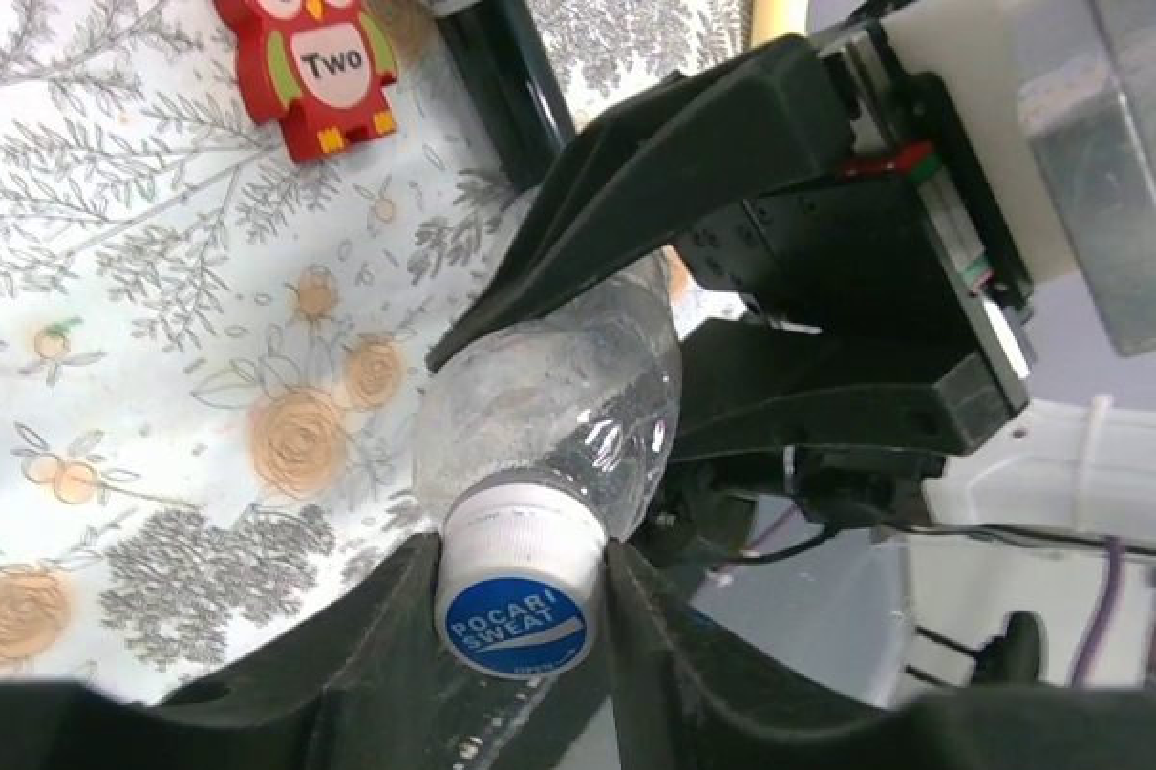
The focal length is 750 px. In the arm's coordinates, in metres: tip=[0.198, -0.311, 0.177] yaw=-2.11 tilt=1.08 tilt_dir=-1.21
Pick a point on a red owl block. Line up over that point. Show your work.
Red owl block: at (312, 58)
Where the gripper would land: (176, 483)
Error right in the image ≈ 0.040 m
Error up in the image ≈ 0.142 m
Image right, in the arm's axes = (cos(yaw), sin(yaw)) = (cos(-2.11), sin(-2.11)) = (-0.513, -0.858)
Image up, in the arm's axes = (-sin(yaw), cos(yaw)) = (0.858, -0.513)
Move = error right * image right + error up * image up = 0.040 * (-0.513, -0.858) + 0.142 * (0.858, -0.513) = (0.101, -0.107) m
New position = tip + move = (0.198, -0.311) + (0.101, -0.107) = (0.299, -0.418) m
Length of the move = sqrt(0.101^2 + (-0.107)^2) = 0.147 m
Lined up already (within 0.02 m)? 0.147 >= 0.02, so no
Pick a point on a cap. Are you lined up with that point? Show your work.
Cap: at (520, 568)
Where the gripper would land: (176, 483)
Error right in the image ≈ -0.020 m (measured parallel to the ground, though from here the point appears right of the landing spot)
Error up in the image ≈ 0.004 m
Image right, in the arm's axes = (cos(yaw), sin(yaw)) = (cos(-2.11), sin(-2.11)) = (-0.513, -0.858)
Image up, in the arm's axes = (-sin(yaw), cos(yaw)) = (0.858, -0.513)
Move = error right * image right + error up * image up = -0.020 * (-0.513, -0.858) + 0.004 * (0.858, -0.513) = (0.014, 0.015) m
New position = tip + move = (0.198, -0.311) + (0.014, 0.015) = (0.212, -0.296) m
Length of the move = sqrt(0.014^2 + 0.015^2) = 0.021 m
Lined up (within 0.02 m)? 0.021 >= 0.02, so no
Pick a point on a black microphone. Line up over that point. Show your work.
Black microphone: at (492, 37)
Where the gripper would land: (176, 483)
Error right in the image ≈ 0.109 m
Error up in the image ≈ 0.165 m
Image right, in the arm's axes = (cos(yaw), sin(yaw)) = (cos(-2.11), sin(-2.11)) = (-0.513, -0.858)
Image up, in the arm's axes = (-sin(yaw), cos(yaw)) = (0.858, -0.513)
Move = error right * image right + error up * image up = 0.109 * (-0.513, -0.858) + 0.165 * (0.858, -0.513) = (0.086, -0.178) m
New position = tip + move = (0.198, -0.311) + (0.086, -0.178) = (0.284, -0.489) m
Length of the move = sqrt(0.086^2 + (-0.178)^2) = 0.198 m
Lined up already (within 0.02 m)? 0.198 >= 0.02, so no
